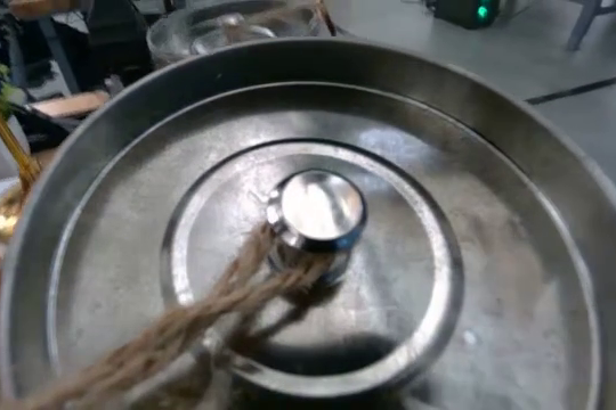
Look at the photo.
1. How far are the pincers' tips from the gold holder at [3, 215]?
Approximately 19.1 centimeters.
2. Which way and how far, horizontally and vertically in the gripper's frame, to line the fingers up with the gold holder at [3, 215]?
Left by 15.9 centimeters, down by 2.7 centimeters.
